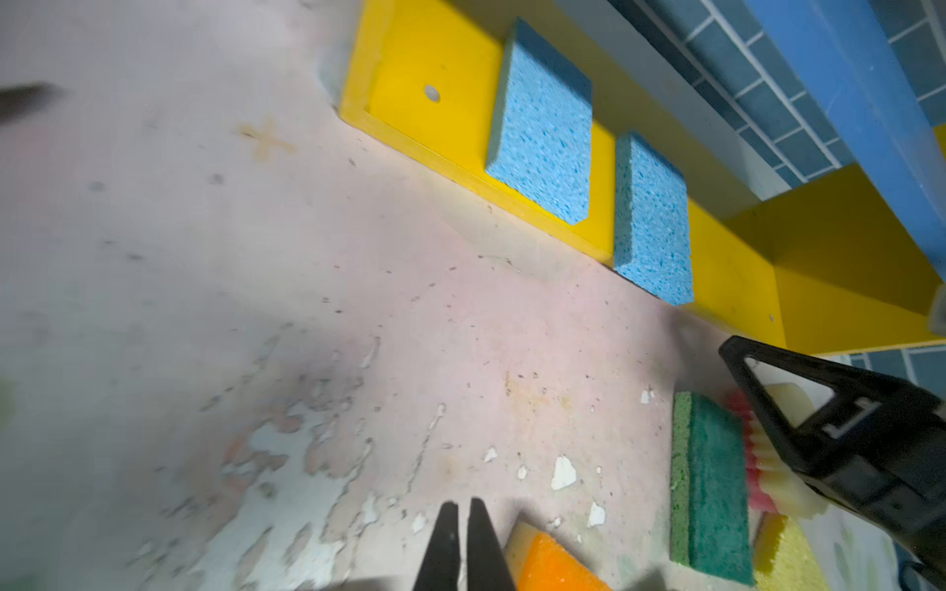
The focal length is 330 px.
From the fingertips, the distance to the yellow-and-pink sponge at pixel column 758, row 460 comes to 316 millimetres.
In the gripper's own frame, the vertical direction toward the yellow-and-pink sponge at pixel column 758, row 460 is down.
